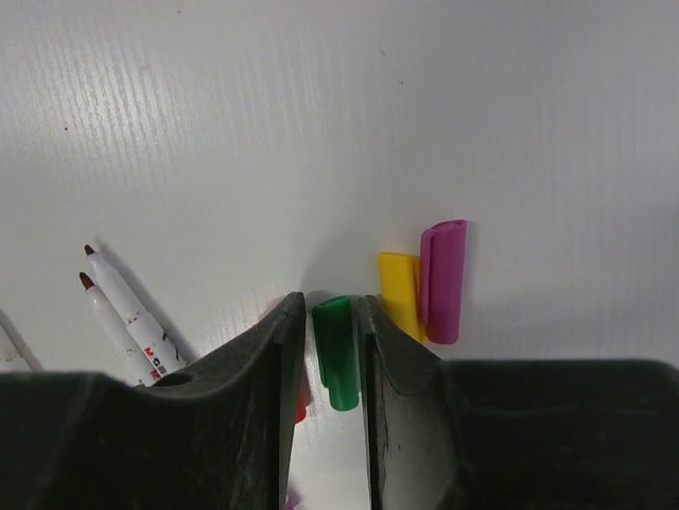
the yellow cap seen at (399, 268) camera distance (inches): 5.4
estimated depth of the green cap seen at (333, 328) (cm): 14.5
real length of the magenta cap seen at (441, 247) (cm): 4.1
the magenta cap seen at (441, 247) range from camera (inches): 5.3
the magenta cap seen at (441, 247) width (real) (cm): 1.3
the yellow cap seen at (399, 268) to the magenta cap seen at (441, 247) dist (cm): 1.5
